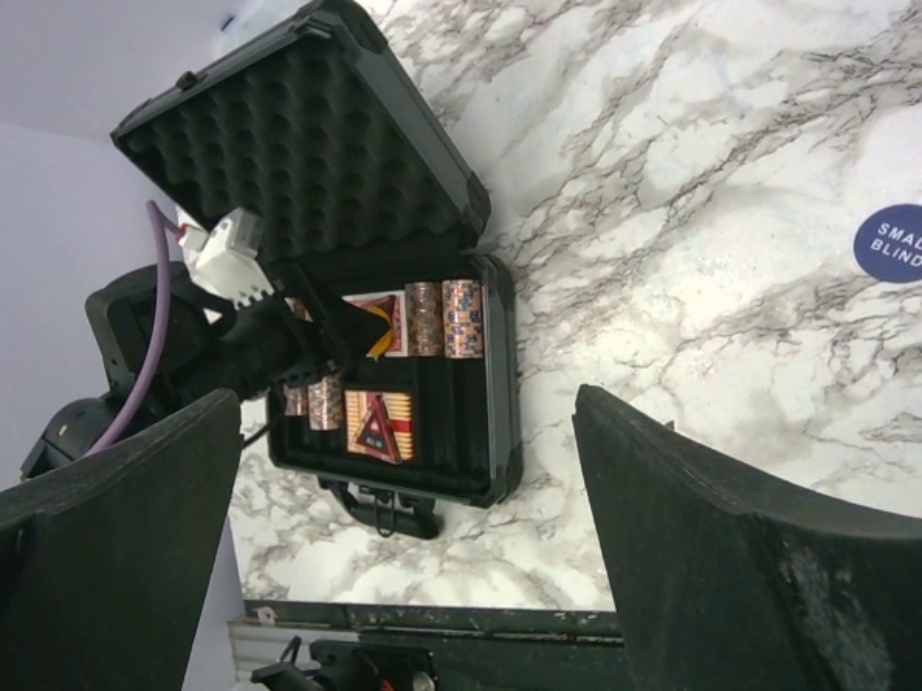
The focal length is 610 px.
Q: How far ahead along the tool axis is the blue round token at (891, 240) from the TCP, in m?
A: about 0.19 metres
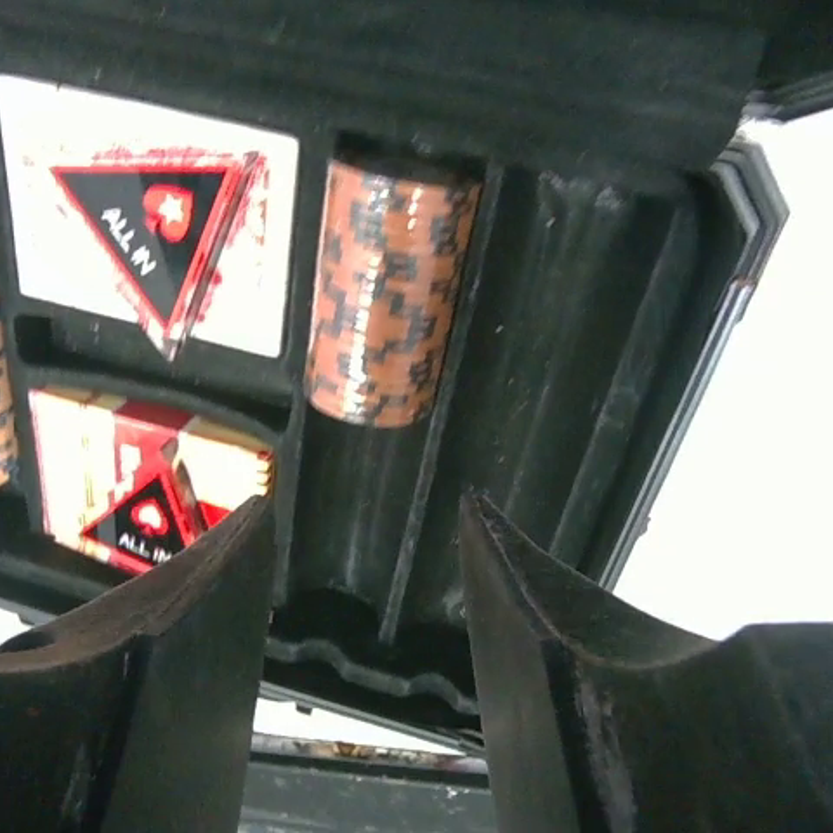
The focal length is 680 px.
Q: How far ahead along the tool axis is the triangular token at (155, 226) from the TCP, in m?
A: about 0.09 metres
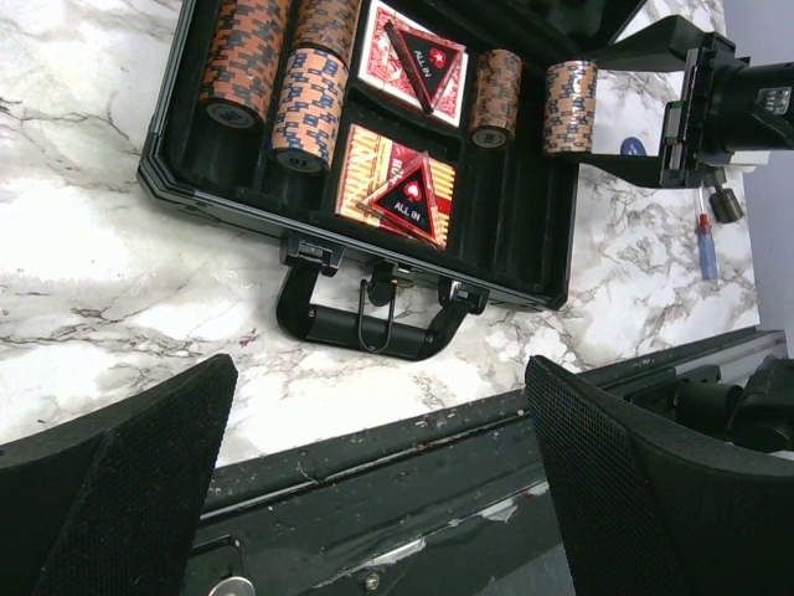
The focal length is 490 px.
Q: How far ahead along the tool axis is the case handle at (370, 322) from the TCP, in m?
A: about 0.12 metres
